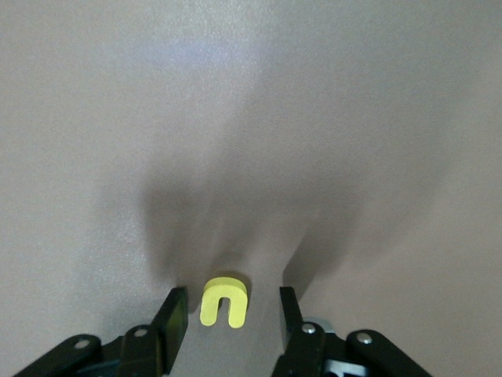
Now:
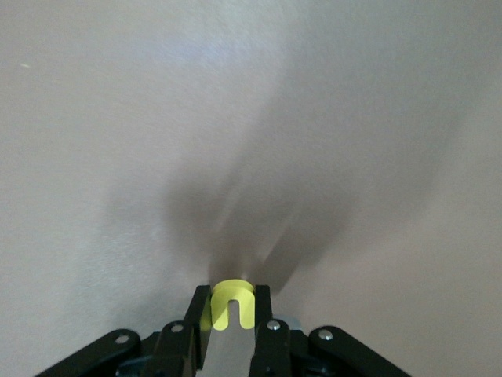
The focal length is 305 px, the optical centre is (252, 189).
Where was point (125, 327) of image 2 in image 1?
[103, 334]
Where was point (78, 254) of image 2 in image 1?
[45, 261]
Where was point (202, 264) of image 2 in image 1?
[179, 262]
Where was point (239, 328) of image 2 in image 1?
[228, 328]
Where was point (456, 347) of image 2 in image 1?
[457, 330]
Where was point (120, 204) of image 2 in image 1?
[83, 205]
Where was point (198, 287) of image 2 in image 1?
[172, 289]
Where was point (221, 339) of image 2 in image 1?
[207, 340]
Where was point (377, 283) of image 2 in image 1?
[369, 269]
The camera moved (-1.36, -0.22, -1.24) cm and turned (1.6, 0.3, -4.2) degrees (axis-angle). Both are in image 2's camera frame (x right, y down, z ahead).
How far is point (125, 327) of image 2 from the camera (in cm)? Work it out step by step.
Same point in image 1: (103, 334)
Lens distortion: small
Corrected for the turn = (103, 334) rotated by (-1.6, -0.3, 4.2) degrees = (88, 333)
Parallax in x = 88 - 125 = -37 px
Pixels from centre = 88 - 252 = -164 px
Depth = (focal length × move right - pixels from centre × move ahead) / parallax = (305 × (-1.36) - (-164) × (-1.24)) / (-37) = (-414.8 - 203.36) / (-37) = -618.16 / (-37) = 16.7 cm
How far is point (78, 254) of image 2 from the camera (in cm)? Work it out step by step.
Same point in image 1: (45, 261)
Lens distortion: small
Corrected for the turn = (45, 261) rotated by (-1.6, -0.3, 4.2) degrees = (36, 255)
Parallax in x = 36 - 78 = -42 px
Pixels from centre = 36 - 252 = -216 px
Depth = (focal length × move right - pixels from centre × move ahead) / parallax = (305 × (-1.36) - (-216) × (-1.24)) / (-42) = (-414.8 - 267.84) / (-42) = -682.64 / (-42) = 16.3 cm
